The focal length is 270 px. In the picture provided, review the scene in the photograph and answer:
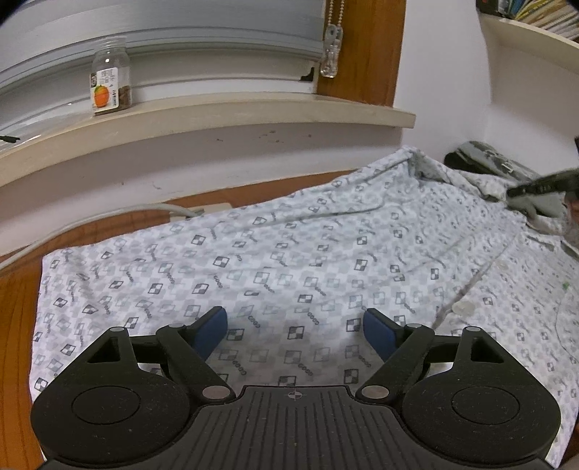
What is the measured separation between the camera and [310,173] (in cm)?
39.5

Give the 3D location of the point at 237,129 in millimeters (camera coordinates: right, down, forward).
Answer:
(-69, -141, 299)

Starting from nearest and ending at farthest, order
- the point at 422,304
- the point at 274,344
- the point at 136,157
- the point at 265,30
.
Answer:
the point at 274,344
the point at 422,304
the point at 136,157
the point at 265,30

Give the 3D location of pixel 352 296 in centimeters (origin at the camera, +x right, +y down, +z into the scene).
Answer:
(3.9, 3.3, 18.4)

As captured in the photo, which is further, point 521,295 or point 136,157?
point 136,157

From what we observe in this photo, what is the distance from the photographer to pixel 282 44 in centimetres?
31.4

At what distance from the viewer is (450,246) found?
0.251m

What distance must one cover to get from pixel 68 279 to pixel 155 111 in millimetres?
164

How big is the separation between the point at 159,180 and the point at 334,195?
199 millimetres

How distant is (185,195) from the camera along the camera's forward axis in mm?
303

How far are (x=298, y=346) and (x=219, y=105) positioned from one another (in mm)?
223

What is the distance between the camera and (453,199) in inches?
13.38

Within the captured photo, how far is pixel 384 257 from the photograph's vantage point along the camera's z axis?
22.3 centimetres

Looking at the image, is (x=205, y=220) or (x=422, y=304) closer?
(x=422, y=304)

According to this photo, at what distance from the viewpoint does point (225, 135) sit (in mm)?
295

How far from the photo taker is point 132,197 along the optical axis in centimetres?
26.3

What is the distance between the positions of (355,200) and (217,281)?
182 millimetres

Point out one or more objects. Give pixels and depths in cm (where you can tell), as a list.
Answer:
- pale cable [130,209]
- brown wooden bench [16,325]
- clear jar [110,82]
- white shirt [275,268]: 20.2 cm
- window ledge [217,119]
